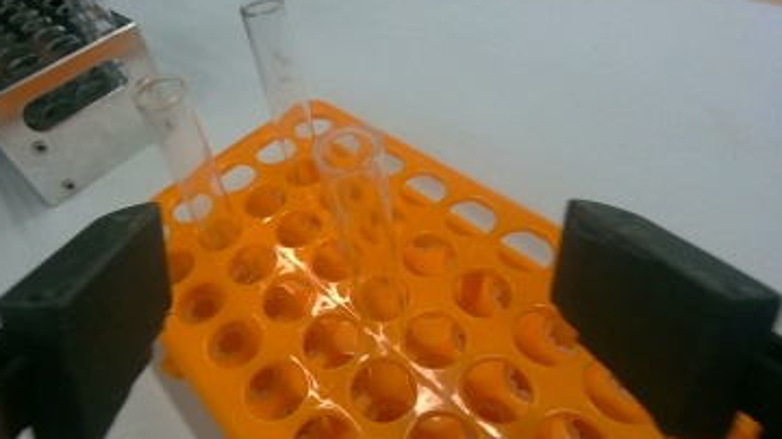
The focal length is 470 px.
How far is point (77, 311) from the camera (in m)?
0.064
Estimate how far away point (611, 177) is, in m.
0.233
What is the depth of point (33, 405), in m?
0.064
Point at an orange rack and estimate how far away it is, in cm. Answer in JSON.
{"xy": [450, 398], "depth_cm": 13.1}
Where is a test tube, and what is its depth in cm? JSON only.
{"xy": [164, 101], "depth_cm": 13.8}
